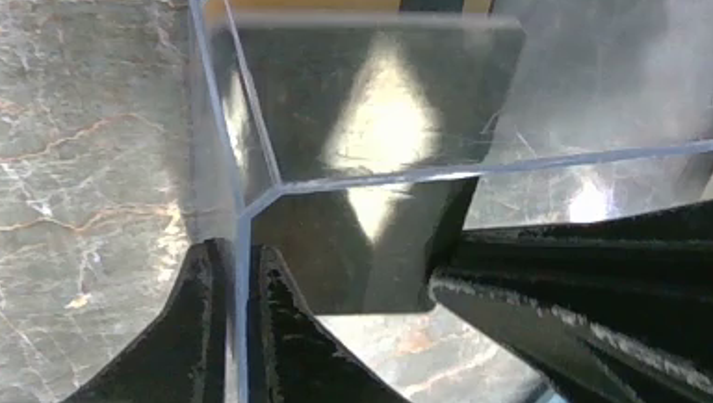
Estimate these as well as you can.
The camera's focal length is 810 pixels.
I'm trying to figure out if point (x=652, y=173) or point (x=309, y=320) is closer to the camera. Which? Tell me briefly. Point (x=309, y=320), by the look of it.
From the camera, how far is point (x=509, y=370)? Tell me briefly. 284mm, roughly.
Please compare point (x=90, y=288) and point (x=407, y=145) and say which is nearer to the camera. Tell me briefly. I'd say point (x=407, y=145).
